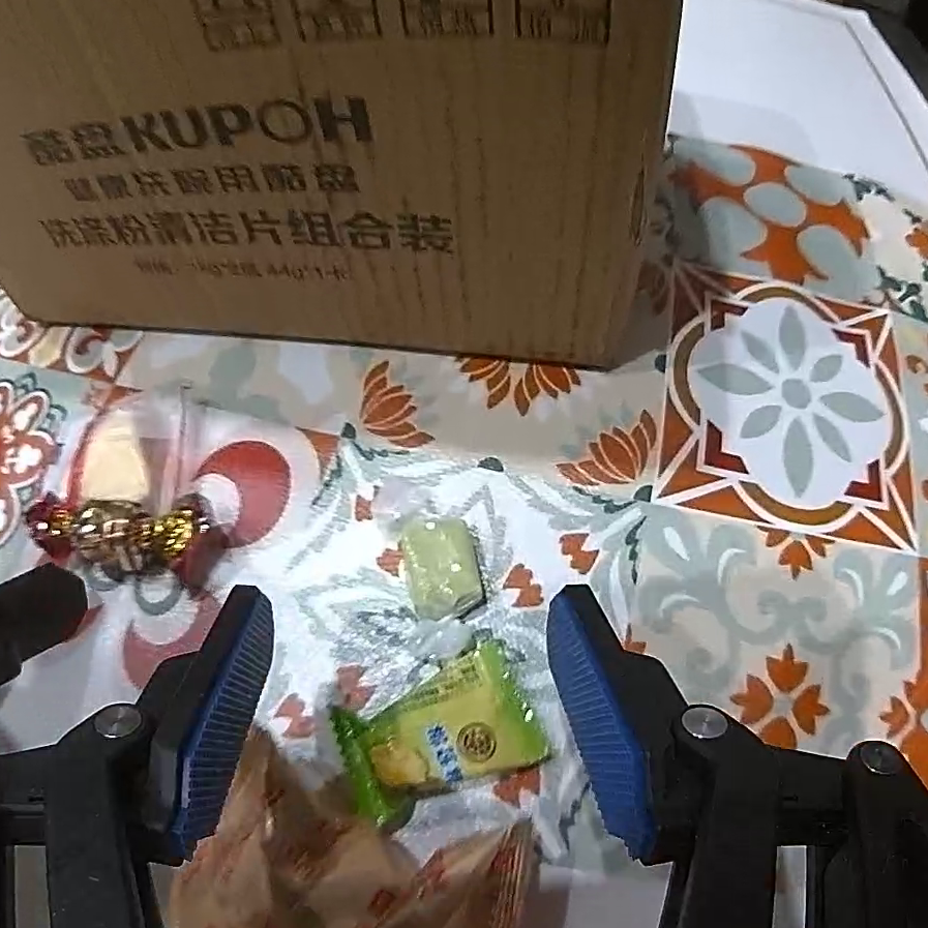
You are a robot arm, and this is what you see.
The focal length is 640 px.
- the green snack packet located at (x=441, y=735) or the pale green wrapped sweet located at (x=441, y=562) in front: green snack packet
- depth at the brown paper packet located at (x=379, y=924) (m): 0.09
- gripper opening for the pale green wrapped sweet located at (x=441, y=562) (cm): 2
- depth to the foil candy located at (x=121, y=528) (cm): 17
